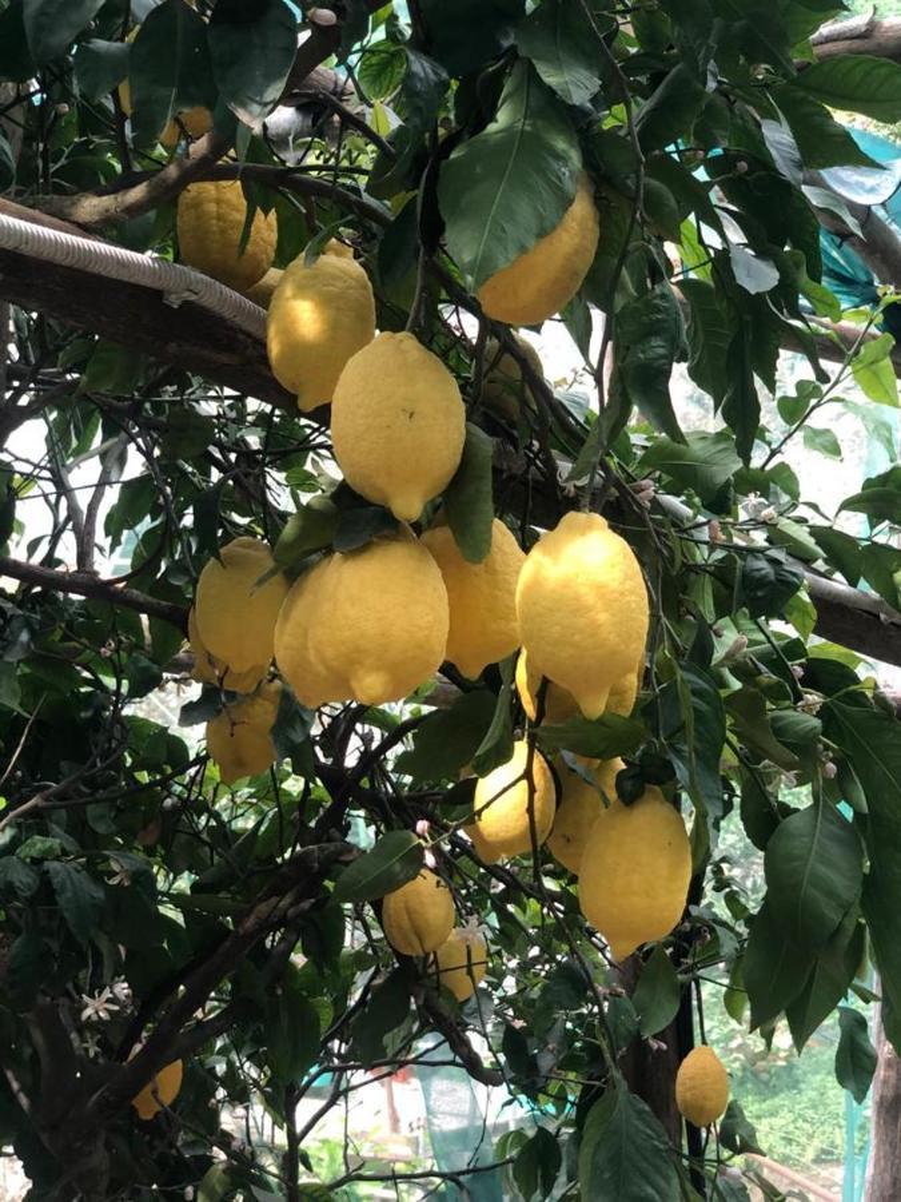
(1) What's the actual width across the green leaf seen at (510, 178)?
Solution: 6.6 centimeters
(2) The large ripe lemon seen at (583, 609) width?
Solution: 7.4 centimeters
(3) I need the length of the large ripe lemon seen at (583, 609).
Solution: 11.8 centimeters
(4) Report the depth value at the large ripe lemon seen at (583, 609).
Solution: 118.5 centimeters
